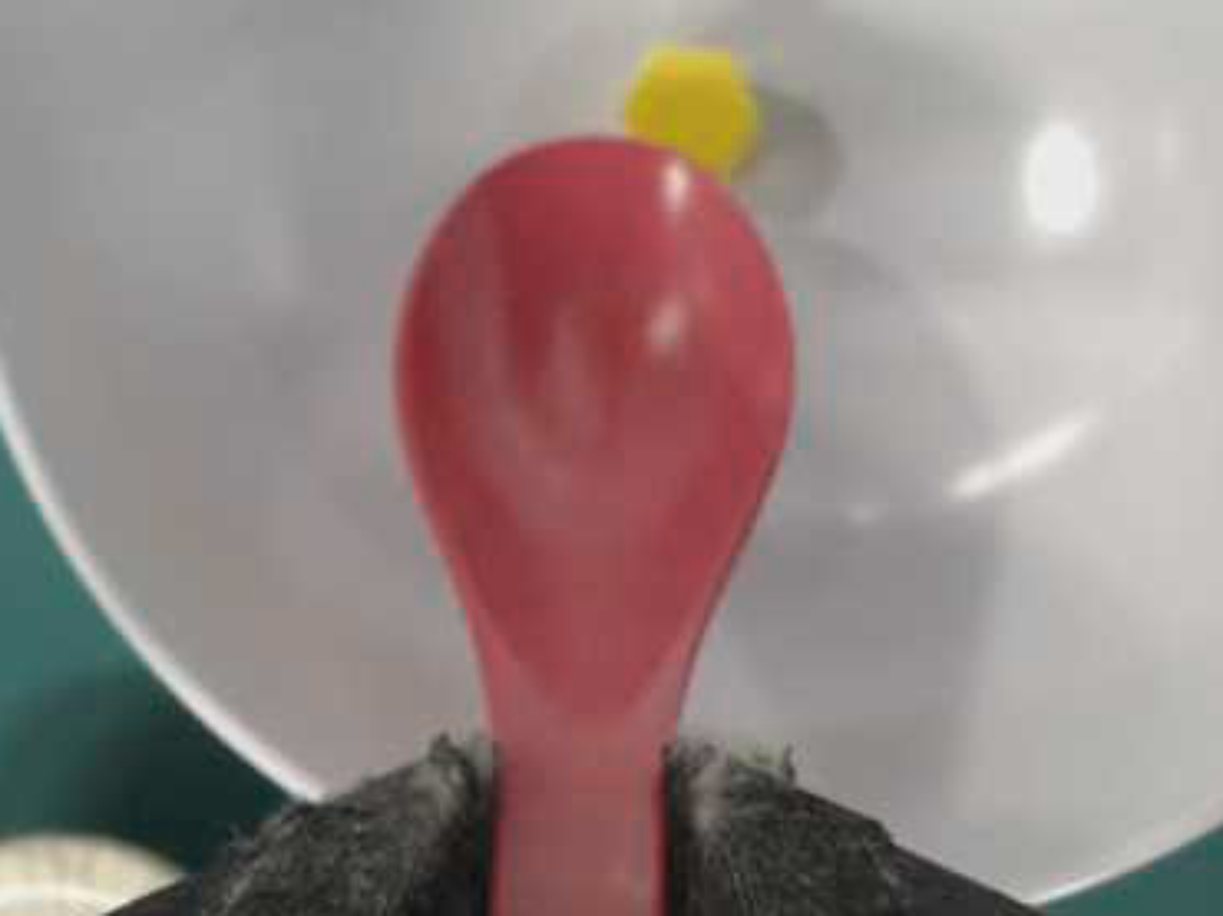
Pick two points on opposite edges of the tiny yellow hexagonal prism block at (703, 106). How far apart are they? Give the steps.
Real span: about 1.4 cm
Edges: (639, 74), (761, 135)
Apparent span = sqrt((761 - 639)^2 + (135 - 74)^2) = 136 px
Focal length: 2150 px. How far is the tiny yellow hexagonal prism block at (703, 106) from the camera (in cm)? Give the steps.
Distance from the camera = focal length * real span / apparent span = 2150 * 1.4 / 136 = 22.1 cm
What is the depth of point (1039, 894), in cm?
17.7
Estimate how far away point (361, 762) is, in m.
0.190
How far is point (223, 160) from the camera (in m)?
0.214
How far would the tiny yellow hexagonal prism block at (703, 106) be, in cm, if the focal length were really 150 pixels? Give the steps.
Distance from the camera = focal length * real span / apparent span = 150 * 1.4 / 136 = 1.5 cm
